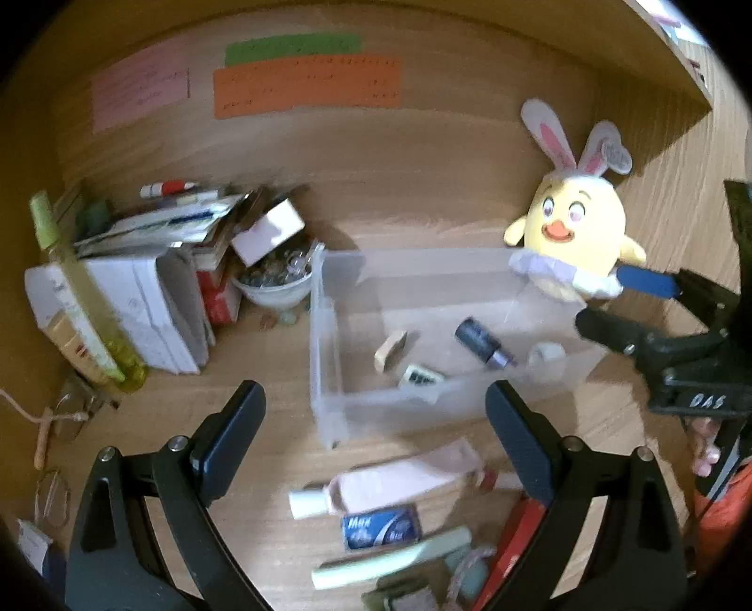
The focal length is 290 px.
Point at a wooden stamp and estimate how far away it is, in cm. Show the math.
Position in the image: (390, 350)
Edges: (375, 368), (404, 330)
Apparent size = √((404 - 375)² + (368 - 330)²) = 48 px
Real size ≈ 4.4 cm
Distance from the camera = focal length × real size / apparent size = 290 × 4.4 / 48 = 26.6 cm
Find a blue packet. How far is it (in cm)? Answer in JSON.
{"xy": [380, 527], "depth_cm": 15.2}
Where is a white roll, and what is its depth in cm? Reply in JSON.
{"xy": [548, 352], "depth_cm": 23.5}
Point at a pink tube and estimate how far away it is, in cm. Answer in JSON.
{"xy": [400, 479], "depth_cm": 17.9}
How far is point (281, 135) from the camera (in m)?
0.269
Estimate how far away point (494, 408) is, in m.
0.100
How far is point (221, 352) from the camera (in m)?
0.270
